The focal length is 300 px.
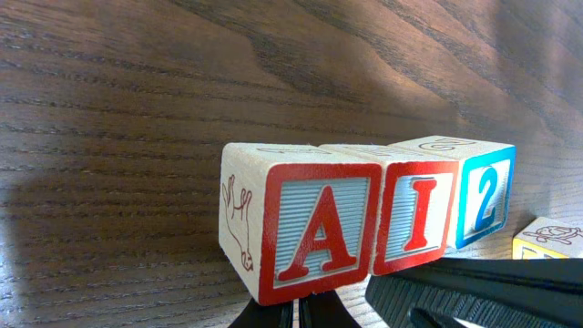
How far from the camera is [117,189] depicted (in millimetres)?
70

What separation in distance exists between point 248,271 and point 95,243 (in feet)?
0.125

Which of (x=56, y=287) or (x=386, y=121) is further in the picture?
(x=386, y=121)

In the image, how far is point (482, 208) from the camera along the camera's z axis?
92 millimetres

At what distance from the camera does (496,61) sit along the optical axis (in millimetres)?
134

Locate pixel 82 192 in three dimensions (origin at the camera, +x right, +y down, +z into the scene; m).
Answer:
(-0.048, 0.006, 0.066)

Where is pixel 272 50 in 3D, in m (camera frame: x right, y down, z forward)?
(-0.006, -0.031, 0.082)

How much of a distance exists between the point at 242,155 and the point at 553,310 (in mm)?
85

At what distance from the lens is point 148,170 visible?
0.072m

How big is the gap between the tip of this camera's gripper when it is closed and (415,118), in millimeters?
73

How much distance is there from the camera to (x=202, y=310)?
3.40 inches

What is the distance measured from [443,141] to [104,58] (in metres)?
0.106

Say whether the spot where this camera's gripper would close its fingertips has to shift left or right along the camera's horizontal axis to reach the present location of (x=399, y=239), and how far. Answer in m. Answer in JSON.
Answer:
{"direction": "right", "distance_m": 0.028}

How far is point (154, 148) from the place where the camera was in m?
0.072

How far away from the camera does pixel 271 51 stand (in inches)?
3.22

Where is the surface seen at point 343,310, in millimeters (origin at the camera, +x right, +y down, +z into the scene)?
(10, 30, 60)

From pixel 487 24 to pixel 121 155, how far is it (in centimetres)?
14.8

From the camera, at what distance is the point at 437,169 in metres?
0.078

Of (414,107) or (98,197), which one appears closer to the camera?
(98,197)

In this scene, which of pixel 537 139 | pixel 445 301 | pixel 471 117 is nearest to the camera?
pixel 445 301

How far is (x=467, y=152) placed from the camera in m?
0.090

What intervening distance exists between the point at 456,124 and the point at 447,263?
2.51 inches

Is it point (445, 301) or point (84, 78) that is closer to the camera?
point (84, 78)

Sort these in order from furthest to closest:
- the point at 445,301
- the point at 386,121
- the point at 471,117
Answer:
the point at 471,117, the point at 386,121, the point at 445,301

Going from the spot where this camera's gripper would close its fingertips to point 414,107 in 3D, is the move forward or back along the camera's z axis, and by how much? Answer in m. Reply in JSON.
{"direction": "forward", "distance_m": 0.018}

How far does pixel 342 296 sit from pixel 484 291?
0.163ft

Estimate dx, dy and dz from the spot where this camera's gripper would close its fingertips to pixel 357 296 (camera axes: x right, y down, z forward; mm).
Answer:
(26, 19, 22)
